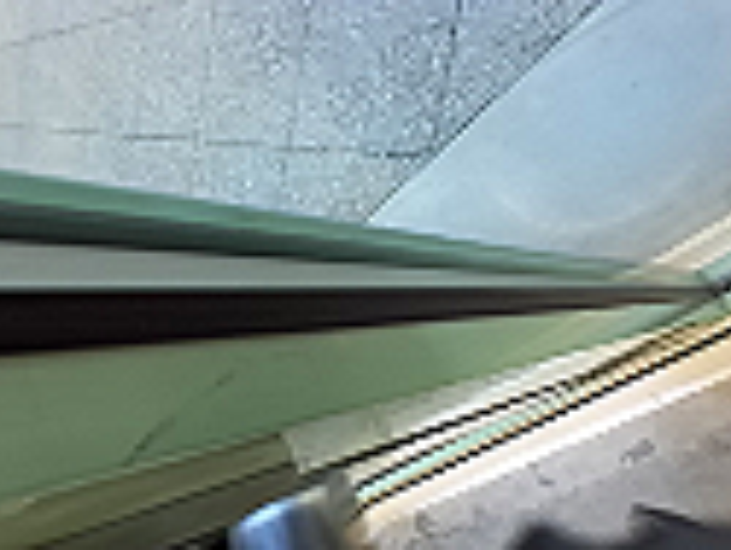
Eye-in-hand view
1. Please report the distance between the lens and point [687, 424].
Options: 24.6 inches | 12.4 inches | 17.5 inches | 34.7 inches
34.7 inches
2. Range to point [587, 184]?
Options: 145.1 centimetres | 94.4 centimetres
94.4 centimetres
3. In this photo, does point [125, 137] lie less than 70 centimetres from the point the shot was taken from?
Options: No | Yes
No
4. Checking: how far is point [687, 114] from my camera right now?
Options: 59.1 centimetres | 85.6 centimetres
85.6 centimetres
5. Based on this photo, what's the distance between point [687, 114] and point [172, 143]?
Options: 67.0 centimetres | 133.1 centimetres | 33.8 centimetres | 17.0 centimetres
133.1 centimetres
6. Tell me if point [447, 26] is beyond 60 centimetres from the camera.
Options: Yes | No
Yes
